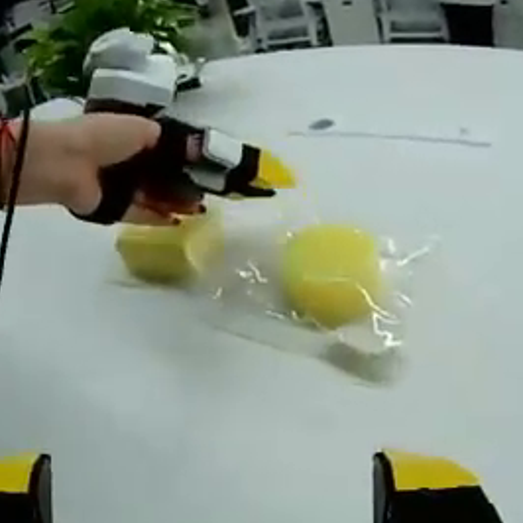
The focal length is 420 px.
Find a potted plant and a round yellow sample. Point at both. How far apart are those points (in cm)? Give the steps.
Potted plant: pixel (144, 8), depth: about 70.6 cm
Round yellow sample: pixel (333, 278), depth: about 28.4 cm
Difference in the image plane: about 58.7 cm
Depth difference = 70.6 - 28.4 = 42.2 cm
Distance = sqrt(difference in the image plane^2 + depth difference^2) = sqrt(58.7^2 + 42.2^2) = 72.3 cm
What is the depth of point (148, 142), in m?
0.288
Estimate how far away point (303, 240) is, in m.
0.322
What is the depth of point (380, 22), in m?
2.471
